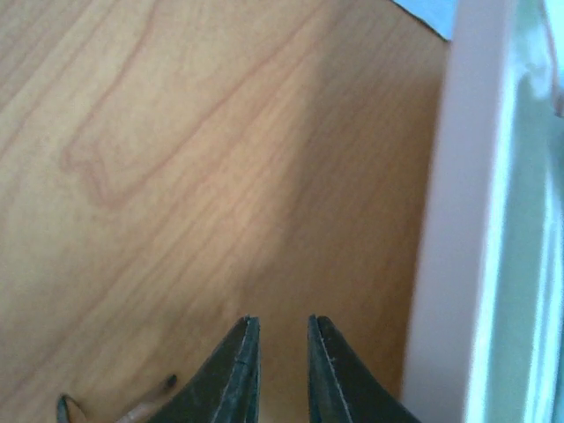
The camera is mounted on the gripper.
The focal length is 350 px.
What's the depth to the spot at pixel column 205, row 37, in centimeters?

11.3

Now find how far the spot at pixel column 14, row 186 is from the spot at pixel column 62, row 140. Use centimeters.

1.8

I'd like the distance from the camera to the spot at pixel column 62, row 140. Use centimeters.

10.0

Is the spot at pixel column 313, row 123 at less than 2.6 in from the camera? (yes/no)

no

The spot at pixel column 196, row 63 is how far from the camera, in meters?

0.112

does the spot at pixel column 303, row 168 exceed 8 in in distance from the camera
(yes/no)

no

